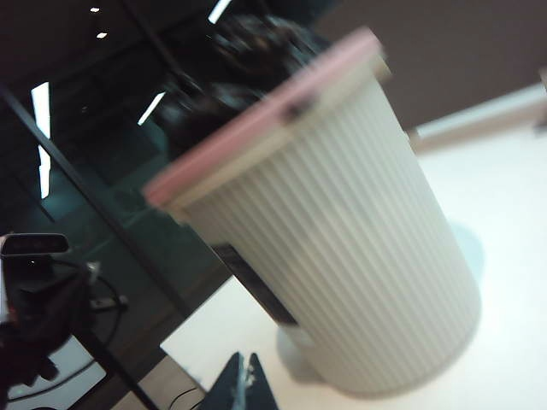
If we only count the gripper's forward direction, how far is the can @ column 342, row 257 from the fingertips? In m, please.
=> 0.178
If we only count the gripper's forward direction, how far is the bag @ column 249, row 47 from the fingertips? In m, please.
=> 0.294
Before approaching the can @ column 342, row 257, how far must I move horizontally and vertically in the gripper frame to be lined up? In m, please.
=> right: 0.056 / down: 0.114
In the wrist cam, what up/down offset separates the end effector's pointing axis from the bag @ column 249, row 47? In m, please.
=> up: 0.021
